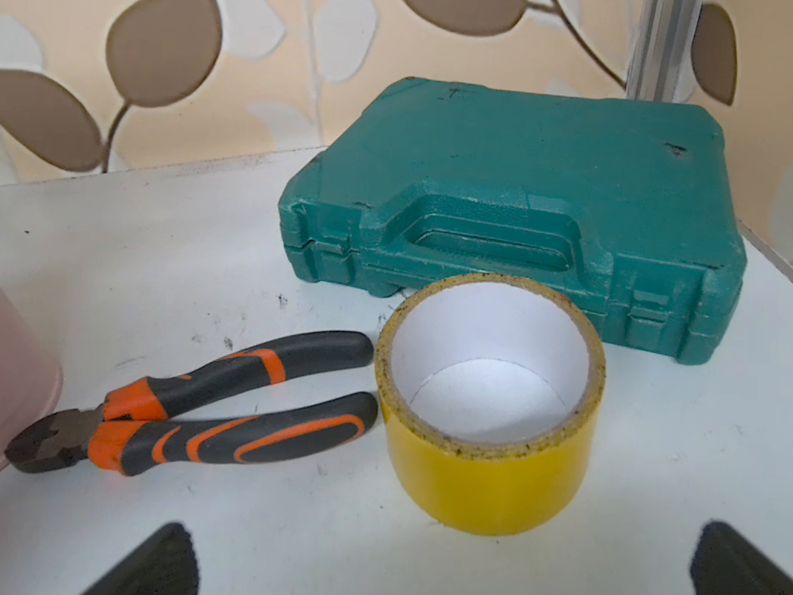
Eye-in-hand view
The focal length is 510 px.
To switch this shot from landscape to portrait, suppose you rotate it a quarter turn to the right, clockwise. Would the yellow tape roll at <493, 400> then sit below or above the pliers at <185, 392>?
below

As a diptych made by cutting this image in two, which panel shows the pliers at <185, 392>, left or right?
left

